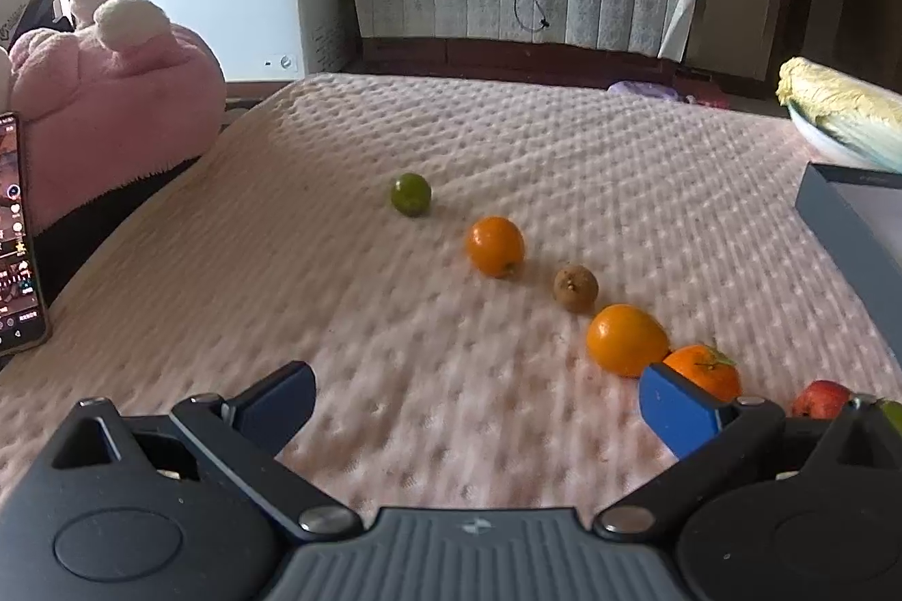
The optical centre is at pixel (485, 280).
What is the position of the red apple in meters, measured from the camera along the axes x right, y down, z forward?

[0.151, 0.067, 0.182]

Give the position of the tangerine in the camera frame (x right, y down, z forward), in meters.

[0.095, 0.051, 0.195]

Please provide the camera-relative position of the brown kiwi as an (x, y, z) triple in meters, using the convention x right, y down, z forward.

[0.049, 0.020, 0.255]

Camera-frame coordinates of the pink plush toy (x right, y down, z forward), in meters?

[-0.266, -0.128, 0.290]

